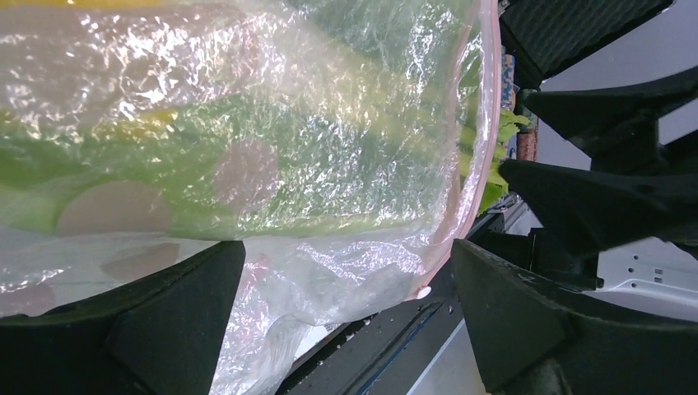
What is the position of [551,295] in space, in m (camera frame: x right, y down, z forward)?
(0.049, 0.023, 0.086)

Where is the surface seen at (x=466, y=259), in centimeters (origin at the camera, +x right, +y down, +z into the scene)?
(4.3, 2.2, 13.2)

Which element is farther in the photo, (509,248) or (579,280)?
(509,248)

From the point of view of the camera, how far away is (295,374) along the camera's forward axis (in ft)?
0.88

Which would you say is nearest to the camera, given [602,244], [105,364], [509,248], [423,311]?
[105,364]

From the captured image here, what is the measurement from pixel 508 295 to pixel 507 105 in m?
0.45

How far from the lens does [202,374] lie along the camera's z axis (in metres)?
0.11

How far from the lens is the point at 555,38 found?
21.70 inches

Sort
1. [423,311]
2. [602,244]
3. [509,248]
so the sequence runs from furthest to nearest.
1. [509,248]
2. [423,311]
3. [602,244]

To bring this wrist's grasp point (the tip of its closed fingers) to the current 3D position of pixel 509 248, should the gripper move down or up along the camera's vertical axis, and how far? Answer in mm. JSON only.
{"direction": "down", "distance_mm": 50}

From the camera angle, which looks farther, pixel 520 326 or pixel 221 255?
pixel 221 255

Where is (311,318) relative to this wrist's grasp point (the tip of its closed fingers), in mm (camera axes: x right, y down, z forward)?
(-29, 74, 132)

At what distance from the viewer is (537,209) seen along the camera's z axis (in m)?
0.24

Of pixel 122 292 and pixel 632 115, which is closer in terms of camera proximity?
pixel 122 292

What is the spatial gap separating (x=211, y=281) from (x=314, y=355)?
193 mm

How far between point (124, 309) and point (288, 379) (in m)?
0.22

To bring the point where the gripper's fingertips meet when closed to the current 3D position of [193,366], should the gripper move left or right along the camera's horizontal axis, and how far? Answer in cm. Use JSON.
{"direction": "left", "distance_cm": 4.4}

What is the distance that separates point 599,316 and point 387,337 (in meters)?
0.31

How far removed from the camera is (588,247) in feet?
0.76

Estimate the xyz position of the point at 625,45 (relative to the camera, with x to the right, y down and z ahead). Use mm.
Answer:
(483, -274, 614)

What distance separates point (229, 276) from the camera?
0.13m

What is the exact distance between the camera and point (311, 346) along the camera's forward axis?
0.899ft

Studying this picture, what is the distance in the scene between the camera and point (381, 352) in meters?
0.35

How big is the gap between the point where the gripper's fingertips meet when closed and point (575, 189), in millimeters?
159

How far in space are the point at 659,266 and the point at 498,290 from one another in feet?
1.48

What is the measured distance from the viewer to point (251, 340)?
0.23 meters

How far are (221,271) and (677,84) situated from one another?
0.31m
